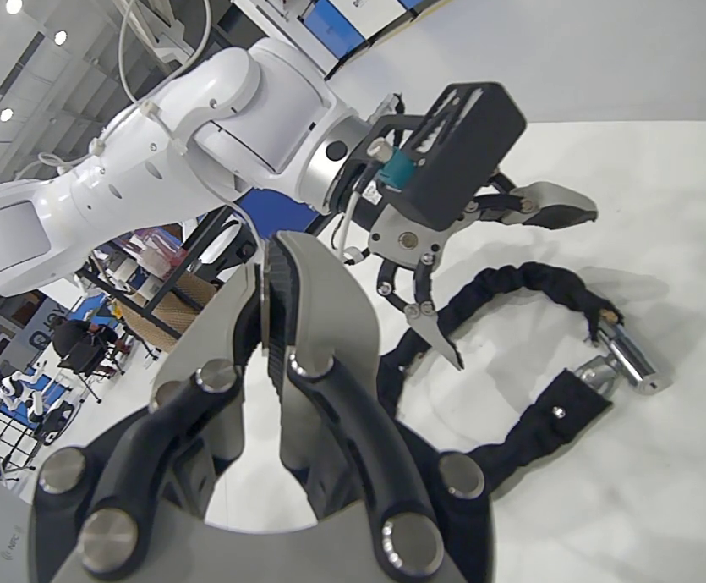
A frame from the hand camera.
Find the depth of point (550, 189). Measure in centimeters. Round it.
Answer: Depth: 27 centimeters.
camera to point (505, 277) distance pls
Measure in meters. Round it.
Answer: 0.39 meters from the camera.
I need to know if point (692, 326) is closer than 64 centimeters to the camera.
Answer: Yes.
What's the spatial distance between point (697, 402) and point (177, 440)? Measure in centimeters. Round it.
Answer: Straight line: 30 centimeters.
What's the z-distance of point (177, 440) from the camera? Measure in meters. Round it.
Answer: 0.07 meters.
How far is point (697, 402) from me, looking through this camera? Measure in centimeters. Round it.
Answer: Depth: 26 centimeters.
